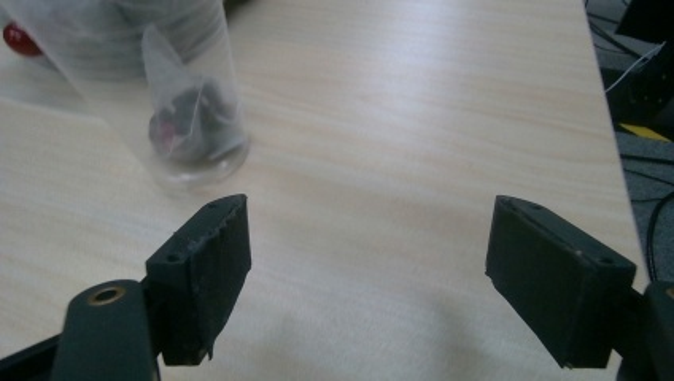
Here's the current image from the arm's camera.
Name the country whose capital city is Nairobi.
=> Kenya
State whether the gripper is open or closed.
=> Open
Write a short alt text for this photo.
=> Two black gripper fingers reach over a pale wood-grain surface with a see-through container at the upper left.
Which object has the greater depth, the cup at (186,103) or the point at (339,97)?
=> The point at (339,97), I'd say.
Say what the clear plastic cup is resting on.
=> A light wooden table
